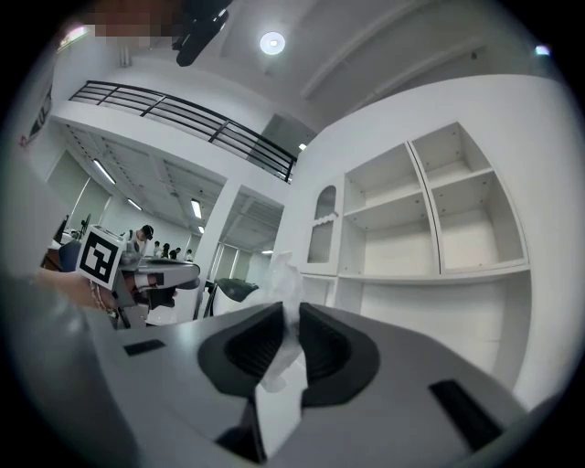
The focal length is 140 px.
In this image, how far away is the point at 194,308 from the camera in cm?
85.1

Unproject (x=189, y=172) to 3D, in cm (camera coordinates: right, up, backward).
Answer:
(-195.8, 118.6, -209.9)

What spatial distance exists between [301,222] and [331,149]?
3.523 feet

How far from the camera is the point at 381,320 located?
1.838 ft

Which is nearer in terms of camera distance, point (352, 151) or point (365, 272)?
point (365, 272)

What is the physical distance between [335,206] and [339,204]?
28 mm

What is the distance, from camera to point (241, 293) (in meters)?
1.005

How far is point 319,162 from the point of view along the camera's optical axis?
177.9 centimetres

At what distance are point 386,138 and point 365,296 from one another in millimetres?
1216

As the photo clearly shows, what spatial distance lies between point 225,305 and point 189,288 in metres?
0.298

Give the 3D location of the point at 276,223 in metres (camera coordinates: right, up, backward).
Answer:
(-0.445, 0.303, -3.542)

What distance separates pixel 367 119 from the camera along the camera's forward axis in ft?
3.791

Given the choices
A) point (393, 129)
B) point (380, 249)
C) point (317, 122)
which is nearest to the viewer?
point (380, 249)

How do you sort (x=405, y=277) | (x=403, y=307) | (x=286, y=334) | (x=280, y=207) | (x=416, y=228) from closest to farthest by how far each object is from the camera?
(x=286, y=334)
(x=405, y=277)
(x=403, y=307)
(x=416, y=228)
(x=280, y=207)

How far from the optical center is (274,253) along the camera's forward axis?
6.285 feet

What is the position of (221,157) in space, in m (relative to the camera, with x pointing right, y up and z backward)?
(-1.086, 1.171, -1.780)

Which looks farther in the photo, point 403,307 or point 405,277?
point 403,307

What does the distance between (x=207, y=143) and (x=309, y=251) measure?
2251mm

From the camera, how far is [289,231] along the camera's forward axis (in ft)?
5.791

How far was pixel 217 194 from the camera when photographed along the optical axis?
2.693 metres

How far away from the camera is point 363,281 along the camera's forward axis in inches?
23.64

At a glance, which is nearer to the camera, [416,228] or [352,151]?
[416,228]

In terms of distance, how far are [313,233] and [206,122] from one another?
293.7 centimetres
